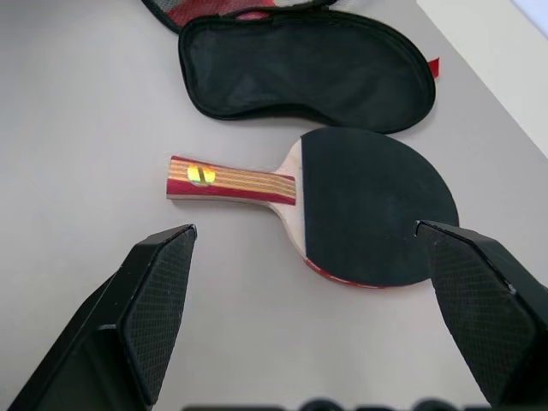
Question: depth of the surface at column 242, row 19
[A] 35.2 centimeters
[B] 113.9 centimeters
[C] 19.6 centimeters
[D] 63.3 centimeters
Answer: [A] 35.2 centimeters

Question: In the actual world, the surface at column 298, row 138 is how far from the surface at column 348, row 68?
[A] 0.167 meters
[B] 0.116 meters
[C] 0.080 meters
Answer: [B] 0.116 meters

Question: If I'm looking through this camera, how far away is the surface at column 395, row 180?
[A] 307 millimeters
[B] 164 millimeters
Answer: [A] 307 millimeters

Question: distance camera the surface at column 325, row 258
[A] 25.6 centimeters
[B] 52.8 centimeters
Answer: [A] 25.6 centimeters

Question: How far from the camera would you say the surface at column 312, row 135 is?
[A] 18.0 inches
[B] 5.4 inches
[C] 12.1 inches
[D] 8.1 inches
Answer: [C] 12.1 inches

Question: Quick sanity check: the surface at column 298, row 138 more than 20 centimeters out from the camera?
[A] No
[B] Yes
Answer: [B] Yes

